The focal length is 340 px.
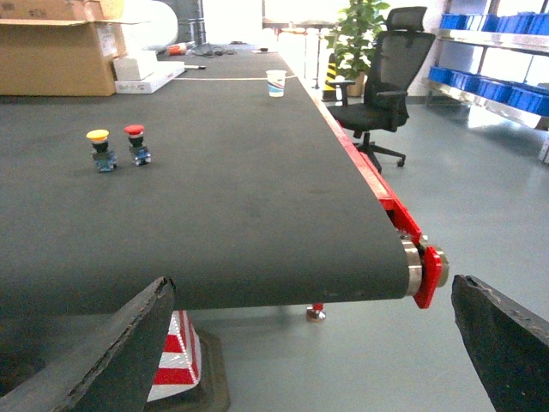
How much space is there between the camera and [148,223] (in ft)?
1.771

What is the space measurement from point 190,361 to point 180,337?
100 millimetres

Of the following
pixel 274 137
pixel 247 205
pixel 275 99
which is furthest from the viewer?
pixel 275 99

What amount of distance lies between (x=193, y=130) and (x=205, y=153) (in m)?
0.186

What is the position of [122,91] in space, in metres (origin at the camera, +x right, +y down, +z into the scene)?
(-0.606, -0.474, 1.325)

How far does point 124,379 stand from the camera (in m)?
0.074

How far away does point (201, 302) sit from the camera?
467mm

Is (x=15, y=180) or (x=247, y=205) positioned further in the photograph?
(x=15, y=180)

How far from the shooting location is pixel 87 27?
1.170m

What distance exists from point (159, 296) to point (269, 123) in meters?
0.969

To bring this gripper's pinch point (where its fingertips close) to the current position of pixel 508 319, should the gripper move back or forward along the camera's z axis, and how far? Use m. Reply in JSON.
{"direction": "back", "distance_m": 0.021}

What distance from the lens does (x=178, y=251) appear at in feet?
1.584

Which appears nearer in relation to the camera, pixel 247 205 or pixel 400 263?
pixel 400 263

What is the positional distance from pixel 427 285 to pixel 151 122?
0.868 metres

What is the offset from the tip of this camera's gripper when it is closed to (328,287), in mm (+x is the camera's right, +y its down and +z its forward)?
(60, 79, 380)

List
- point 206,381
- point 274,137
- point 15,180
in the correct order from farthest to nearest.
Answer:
point 206,381, point 274,137, point 15,180

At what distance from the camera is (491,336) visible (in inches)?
3.31

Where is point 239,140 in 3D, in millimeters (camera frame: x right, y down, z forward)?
(-102, -190, 887)

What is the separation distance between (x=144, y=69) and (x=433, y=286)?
133.2cm

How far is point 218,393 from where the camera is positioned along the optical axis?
3.604ft

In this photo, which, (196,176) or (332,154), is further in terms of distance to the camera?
(332,154)

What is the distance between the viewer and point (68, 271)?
45.0 centimetres

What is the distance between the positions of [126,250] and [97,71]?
1047mm

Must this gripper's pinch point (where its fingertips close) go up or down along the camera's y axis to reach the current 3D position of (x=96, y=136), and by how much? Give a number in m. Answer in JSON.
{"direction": "up", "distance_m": 0.174}

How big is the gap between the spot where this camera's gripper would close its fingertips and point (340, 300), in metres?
0.420

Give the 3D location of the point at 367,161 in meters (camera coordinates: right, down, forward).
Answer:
(0.195, -0.117, 0.767)

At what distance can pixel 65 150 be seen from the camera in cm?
80.9
